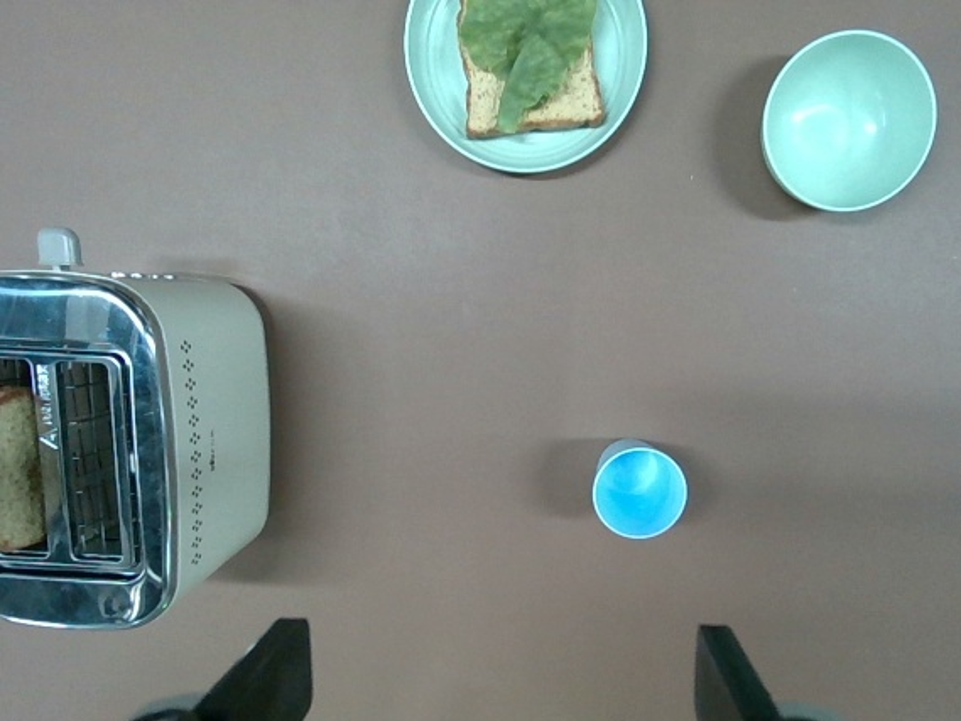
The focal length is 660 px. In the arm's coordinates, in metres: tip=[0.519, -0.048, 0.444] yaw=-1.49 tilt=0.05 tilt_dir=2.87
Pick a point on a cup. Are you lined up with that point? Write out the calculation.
Cup: pixel (639, 485)
Going straight down, the gripper lands at: (543, 412)
Offset right in the image ≈ 0.086 m
Offset up in the image ≈ -0.067 m
Image right, in the arm's axes = (cos(yaw), sin(yaw)) = (cos(-1.49), sin(-1.49)) = (0.081, -0.997)
Image up, in the arm's axes = (-sin(yaw), cos(yaw)) = (0.997, 0.081)
Move = offset right × image right + offset up × image up = 0.086 × (0.081, -0.997) + (-0.067) × (0.997, 0.081) = (-0.060, -0.091) m
New position = tip + move = (0.519, -0.048) + (-0.060, -0.091) = (0.459, -0.139) m
Distance to move = √((-0.060)² + (-0.091)²) = 0.109 m
Lined up (within 0.02 m)? 0.109 ≥ 0.02, so no
